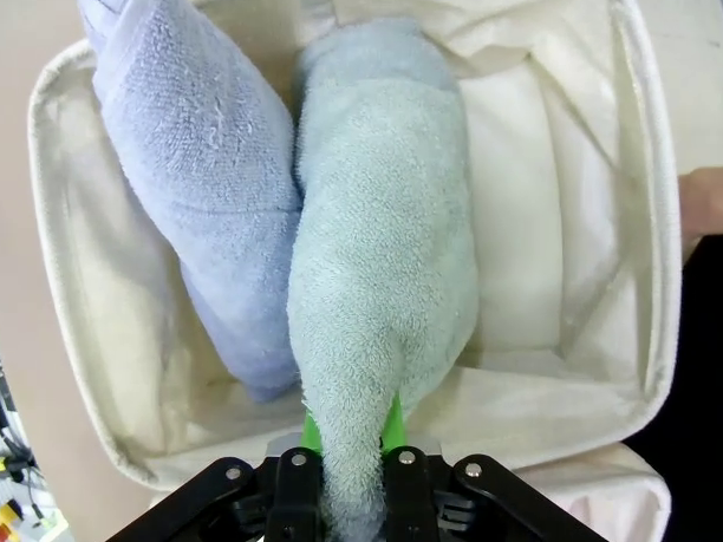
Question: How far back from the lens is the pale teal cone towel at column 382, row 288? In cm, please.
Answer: 14.0

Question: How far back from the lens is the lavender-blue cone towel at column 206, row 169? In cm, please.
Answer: 14.5

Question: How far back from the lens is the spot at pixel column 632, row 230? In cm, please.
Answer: 18.6

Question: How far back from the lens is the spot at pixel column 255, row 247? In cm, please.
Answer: 18.1

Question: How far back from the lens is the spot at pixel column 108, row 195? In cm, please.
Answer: 19.3

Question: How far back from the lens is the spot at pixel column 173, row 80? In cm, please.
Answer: 11.5

